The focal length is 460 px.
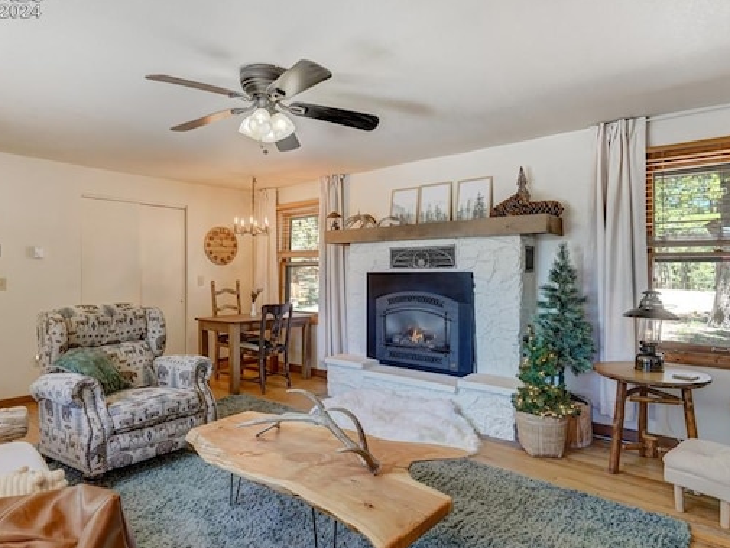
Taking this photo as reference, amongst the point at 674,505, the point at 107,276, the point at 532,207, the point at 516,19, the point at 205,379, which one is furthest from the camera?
the point at 107,276

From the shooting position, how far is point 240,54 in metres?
2.28

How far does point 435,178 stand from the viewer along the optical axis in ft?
15.2

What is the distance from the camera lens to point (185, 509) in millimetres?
2343

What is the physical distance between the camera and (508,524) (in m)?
2.35

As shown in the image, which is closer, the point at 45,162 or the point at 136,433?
the point at 136,433

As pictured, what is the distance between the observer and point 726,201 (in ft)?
11.0

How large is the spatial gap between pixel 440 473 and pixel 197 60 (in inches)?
110

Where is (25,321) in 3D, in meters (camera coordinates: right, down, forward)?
(-3.29, 0.46, 4.17)

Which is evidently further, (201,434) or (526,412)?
(526,412)

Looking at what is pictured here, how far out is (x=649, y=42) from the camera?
2353mm

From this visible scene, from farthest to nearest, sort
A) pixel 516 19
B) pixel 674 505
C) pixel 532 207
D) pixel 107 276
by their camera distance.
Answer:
pixel 107 276 → pixel 532 207 → pixel 674 505 → pixel 516 19

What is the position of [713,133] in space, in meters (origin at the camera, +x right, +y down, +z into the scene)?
(2.37, -0.96, 3.35)

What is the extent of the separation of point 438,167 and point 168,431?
11.0 ft

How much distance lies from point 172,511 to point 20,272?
3.20 meters

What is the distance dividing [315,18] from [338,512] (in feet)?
6.55

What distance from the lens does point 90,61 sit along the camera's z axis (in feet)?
7.52

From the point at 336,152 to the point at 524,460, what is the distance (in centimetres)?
296

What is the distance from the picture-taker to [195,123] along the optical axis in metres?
2.51

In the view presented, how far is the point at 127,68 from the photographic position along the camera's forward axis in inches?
94.2

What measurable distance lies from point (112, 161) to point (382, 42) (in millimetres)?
3377

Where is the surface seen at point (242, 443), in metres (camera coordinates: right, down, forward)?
(-0.60, 0.82, 2.18)

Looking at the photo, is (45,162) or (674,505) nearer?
(674,505)
